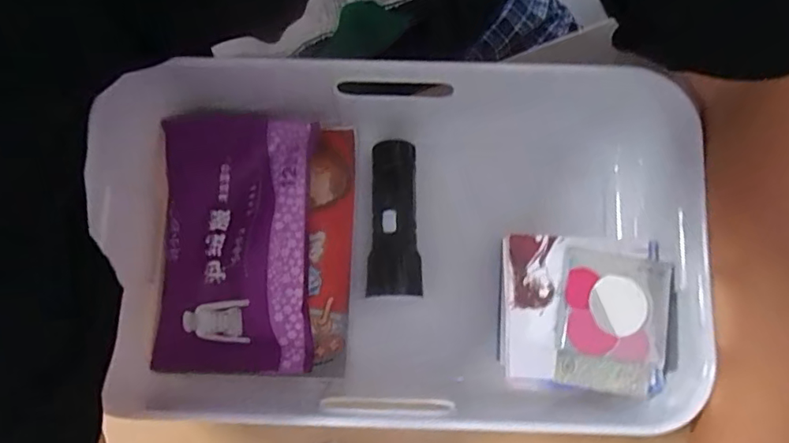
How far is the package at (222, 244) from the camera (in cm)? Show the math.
Edges: (235, 114), (231, 373)
Real size ≈ 15.5 cm
Size in the image = √((235 - 231)² + (373 - 114)²) = 259 px
Focal length ≈ 540 px
Distance from the camera = focal length × real size / size in the image = 540 × 15.5 / 259 = 32.3 cm
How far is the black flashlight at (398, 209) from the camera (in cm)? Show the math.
Edges: (392, 139), (395, 296)
Real size ≈ 9.4 cm
Size in the image = √((395 - 392)² + (296 - 139)²) = 157 px
Distance from the camera = focal length × real size / size in the image = 540 × 9.4 / 157 = 32.3 cm
